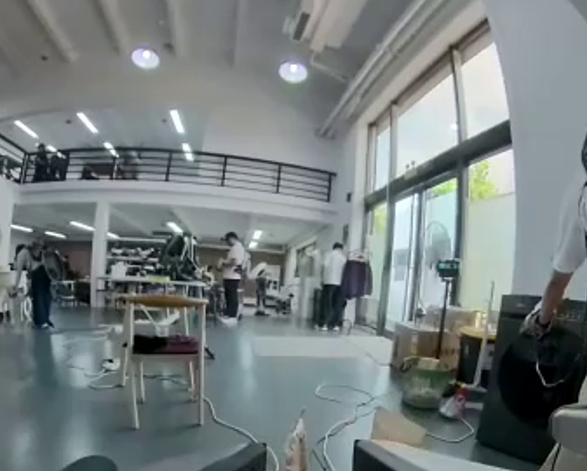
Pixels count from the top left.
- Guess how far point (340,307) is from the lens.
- 486.9 centimetres from the camera.
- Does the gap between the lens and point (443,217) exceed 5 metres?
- No.
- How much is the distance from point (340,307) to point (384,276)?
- About 113.8 centimetres.
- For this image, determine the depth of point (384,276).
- 423.9 centimetres.
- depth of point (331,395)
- Approximately 162.8 centimetres.
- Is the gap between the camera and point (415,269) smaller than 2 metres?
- No.
